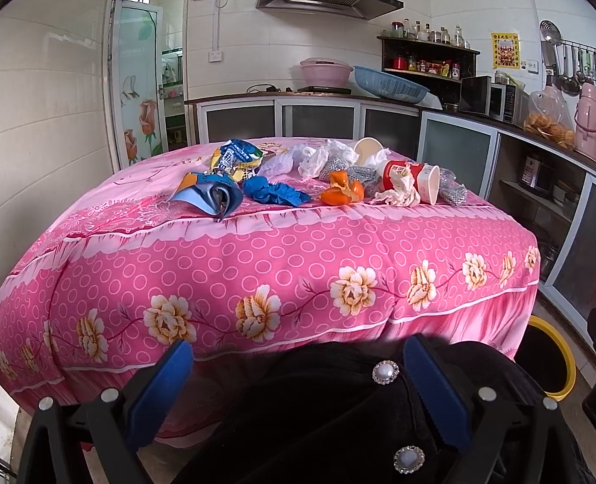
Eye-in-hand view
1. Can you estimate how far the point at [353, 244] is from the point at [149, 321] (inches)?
8.1 in
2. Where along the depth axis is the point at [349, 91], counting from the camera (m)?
1.431 m
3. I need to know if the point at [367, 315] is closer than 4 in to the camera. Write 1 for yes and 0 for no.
0
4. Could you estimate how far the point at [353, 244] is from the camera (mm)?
256 mm
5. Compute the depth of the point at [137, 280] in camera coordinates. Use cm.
20.8 cm
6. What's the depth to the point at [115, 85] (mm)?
1405 mm
